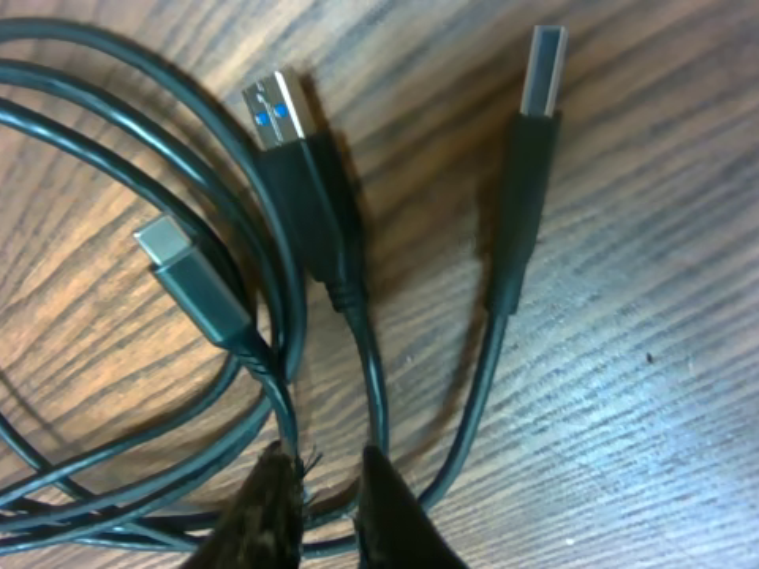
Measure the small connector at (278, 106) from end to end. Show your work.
Real span: about 1.3 cm
Endpoints: (267, 76), (291, 142)
Span in the image = sqrt((291 - 267)^2 + (142 - 76)^2) = 70 px
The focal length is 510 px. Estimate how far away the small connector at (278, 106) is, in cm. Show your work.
Depth = focal length * real span / span in the image = 510 * 1.3 / 70 = 9.5 cm
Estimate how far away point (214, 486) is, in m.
0.158
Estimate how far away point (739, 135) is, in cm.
8.4
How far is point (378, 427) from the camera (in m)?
0.125
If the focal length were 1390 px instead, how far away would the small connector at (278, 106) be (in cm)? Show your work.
Depth = focal length * real span / span in the image = 1390 * 1.3 / 70 = 25.8 cm
